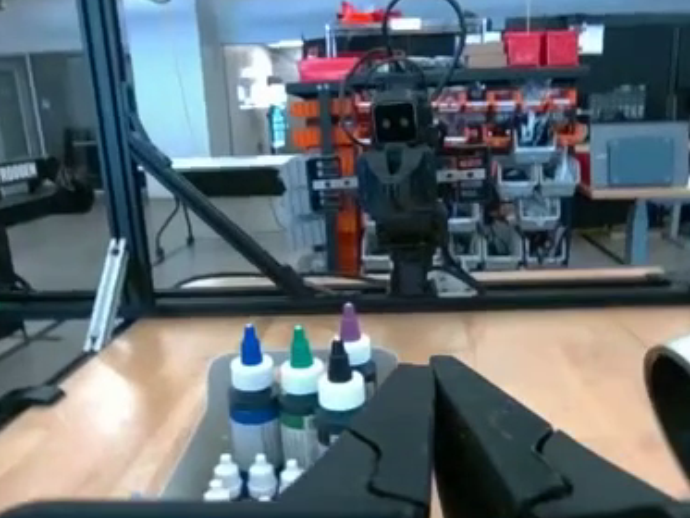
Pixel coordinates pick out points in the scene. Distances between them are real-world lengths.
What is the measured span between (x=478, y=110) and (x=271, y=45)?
10.326ft

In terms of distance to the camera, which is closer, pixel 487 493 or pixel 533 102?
pixel 487 493

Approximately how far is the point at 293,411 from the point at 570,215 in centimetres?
216.1

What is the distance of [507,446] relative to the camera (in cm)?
6.9

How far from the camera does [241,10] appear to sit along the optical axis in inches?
196.23

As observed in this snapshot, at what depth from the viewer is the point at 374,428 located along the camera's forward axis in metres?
0.074

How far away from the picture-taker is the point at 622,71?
4.396 metres

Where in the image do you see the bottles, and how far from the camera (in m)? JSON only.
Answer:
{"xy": [298, 383], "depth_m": 0.378}

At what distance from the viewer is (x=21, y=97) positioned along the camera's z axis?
487.6cm

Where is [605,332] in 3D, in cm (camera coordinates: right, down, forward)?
(29.4, 8.2, 65.9)

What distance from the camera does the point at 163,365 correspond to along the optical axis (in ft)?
2.089

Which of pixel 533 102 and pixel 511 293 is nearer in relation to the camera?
pixel 511 293

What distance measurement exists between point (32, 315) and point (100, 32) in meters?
0.382

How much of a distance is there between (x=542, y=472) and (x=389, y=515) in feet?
0.112

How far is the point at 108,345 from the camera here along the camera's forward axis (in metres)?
0.705

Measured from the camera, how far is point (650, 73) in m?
4.376

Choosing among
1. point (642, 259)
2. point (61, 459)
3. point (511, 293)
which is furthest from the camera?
point (642, 259)

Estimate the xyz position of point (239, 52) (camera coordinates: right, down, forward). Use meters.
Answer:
(-0.853, -1.682, 4.983)
